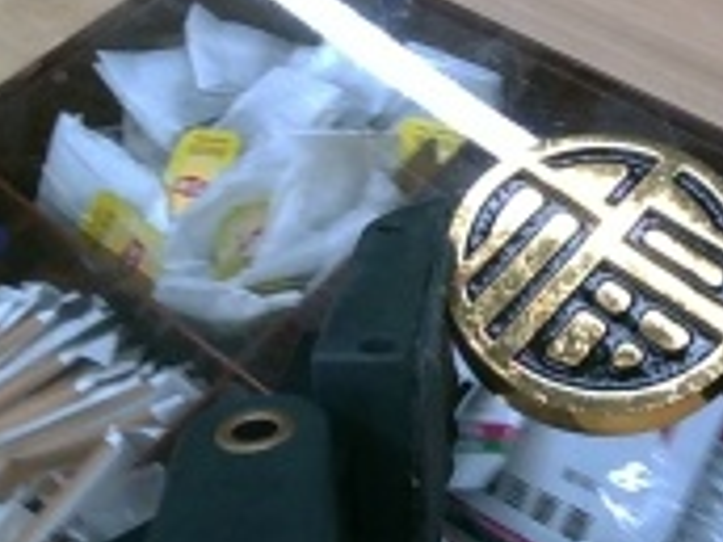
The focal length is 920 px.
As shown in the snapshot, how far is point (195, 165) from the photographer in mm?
287

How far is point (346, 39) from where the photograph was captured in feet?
1.000

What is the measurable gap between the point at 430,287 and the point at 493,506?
14.4cm

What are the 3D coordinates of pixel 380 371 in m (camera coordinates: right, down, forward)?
(0.002, 0.008, 0.073)

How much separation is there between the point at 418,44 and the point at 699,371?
22.9cm

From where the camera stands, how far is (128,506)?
0.217 metres

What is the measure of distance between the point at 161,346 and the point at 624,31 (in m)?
0.218

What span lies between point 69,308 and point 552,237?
0.211 m

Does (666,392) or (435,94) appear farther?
(435,94)

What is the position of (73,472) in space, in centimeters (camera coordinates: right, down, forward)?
(-6.4, 4.6, 22.6)

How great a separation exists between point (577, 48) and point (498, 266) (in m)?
0.281

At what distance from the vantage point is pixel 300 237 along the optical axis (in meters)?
0.261

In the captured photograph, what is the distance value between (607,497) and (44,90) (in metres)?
0.212

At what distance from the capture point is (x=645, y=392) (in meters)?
0.084

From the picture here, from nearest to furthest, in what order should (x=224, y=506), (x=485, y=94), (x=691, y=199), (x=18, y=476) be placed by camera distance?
(x=224, y=506)
(x=691, y=199)
(x=18, y=476)
(x=485, y=94)

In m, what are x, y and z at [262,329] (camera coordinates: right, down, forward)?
(-0.024, 0.015, 0.244)

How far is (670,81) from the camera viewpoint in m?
0.332

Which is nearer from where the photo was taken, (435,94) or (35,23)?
(435,94)

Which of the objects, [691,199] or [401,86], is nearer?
[691,199]

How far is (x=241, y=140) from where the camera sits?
28.0 centimetres

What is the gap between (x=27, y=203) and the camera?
0.940 feet

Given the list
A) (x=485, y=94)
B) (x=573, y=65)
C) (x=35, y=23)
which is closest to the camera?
(x=573, y=65)

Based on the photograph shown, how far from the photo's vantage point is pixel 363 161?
0.883 feet
